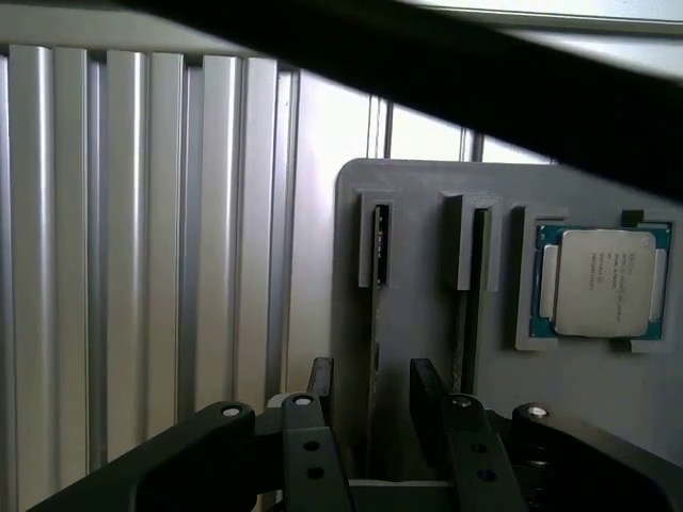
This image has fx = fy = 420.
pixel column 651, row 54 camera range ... 177 mm.
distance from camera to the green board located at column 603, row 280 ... 163 mm.
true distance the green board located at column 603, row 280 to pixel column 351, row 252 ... 100 mm.
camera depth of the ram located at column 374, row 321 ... 160 mm.
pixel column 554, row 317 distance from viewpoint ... 165 mm.
